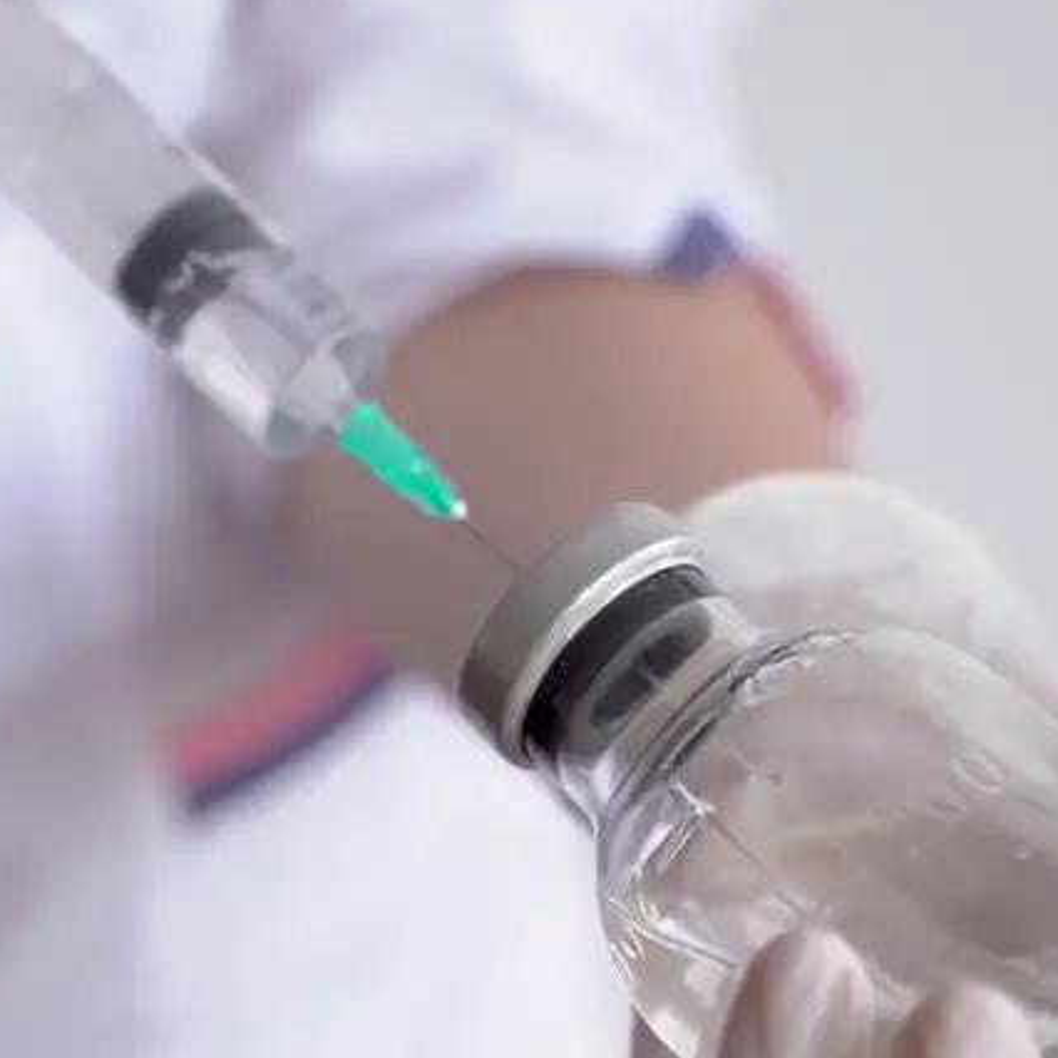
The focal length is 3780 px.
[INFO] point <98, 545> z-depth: 54.7 cm
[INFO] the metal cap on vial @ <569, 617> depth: 38.7 cm
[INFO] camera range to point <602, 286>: 54.0 cm
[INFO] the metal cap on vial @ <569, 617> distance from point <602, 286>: 16.4 cm
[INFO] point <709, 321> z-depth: 53.9 cm
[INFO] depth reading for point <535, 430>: 52.5 cm
